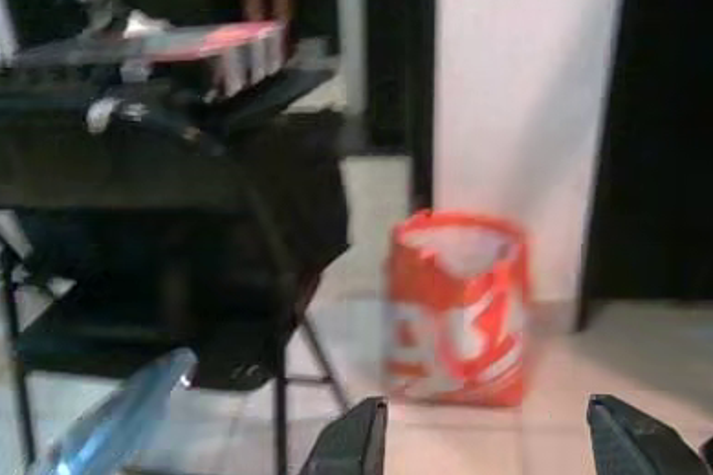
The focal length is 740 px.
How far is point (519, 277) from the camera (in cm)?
127.4
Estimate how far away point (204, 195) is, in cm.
84.5
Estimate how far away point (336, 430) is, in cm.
9.2
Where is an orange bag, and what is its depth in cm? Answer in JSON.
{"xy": [460, 290], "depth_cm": 122.8}
